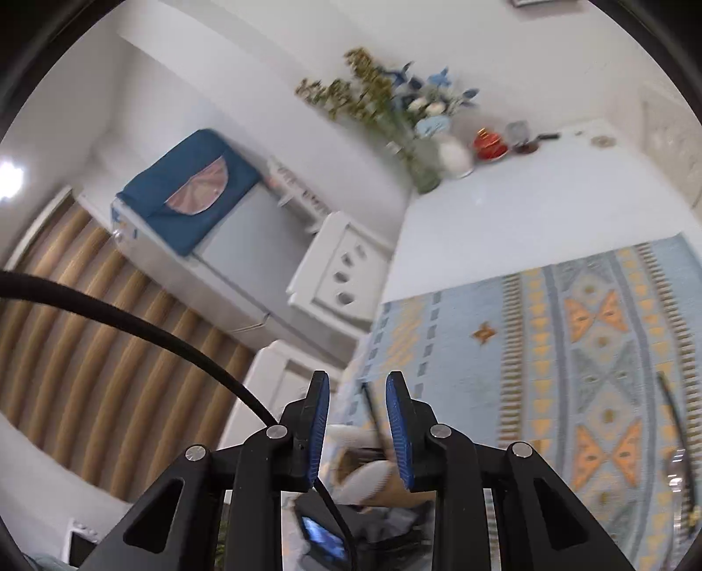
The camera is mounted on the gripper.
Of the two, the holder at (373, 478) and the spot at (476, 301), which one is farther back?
the spot at (476, 301)
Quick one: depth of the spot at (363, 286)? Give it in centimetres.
76.3 centimetres
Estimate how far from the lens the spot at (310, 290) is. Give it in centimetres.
66.4 centimetres
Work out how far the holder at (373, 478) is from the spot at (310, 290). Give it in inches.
20.1 inches
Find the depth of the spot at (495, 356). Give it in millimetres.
366 millimetres
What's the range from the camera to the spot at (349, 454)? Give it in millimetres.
305 millimetres
